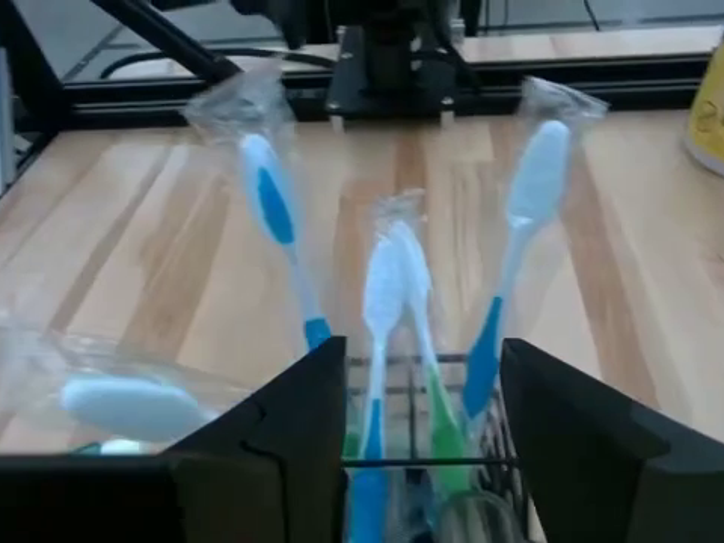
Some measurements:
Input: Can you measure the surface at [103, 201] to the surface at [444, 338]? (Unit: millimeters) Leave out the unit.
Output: 332
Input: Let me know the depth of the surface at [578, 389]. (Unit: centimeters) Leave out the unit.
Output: 7.6
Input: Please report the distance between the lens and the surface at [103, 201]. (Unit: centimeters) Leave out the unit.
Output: 44.5
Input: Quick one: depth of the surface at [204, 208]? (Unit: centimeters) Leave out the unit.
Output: 42.4
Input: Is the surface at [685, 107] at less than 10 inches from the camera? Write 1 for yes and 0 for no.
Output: 0
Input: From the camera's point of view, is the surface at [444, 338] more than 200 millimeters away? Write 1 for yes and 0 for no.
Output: 1
